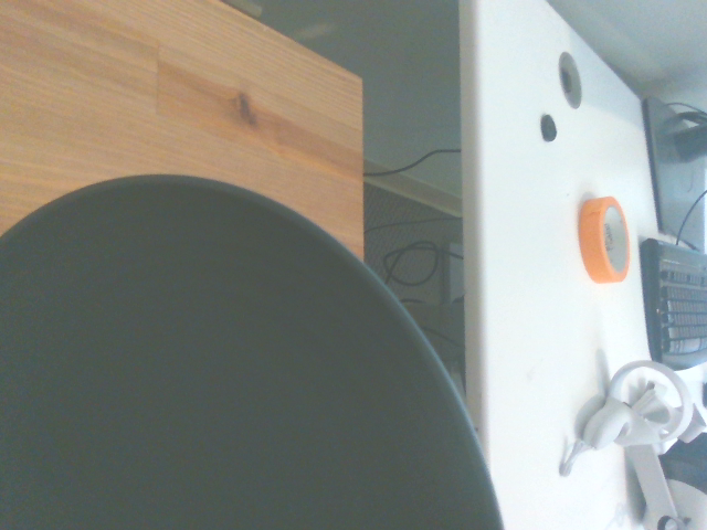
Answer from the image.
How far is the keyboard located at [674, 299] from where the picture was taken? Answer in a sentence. The depth of the keyboard located at [674, 299] is 956 millimeters.
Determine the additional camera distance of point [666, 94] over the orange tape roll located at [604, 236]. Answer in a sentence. Subtracting the depth of the orange tape roll located at [604, 236] from that of point [666, 94] gives 404 millimeters.
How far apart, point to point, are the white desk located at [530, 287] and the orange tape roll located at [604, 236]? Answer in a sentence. The real-world distance between the white desk located at [530, 287] and the orange tape roll located at [604, 236] is approximately 170 millimeters.
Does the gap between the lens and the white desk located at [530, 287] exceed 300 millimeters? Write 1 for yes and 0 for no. 1
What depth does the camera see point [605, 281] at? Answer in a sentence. From where the picture was taken, point [605, 281] is about 788 millimeters away.
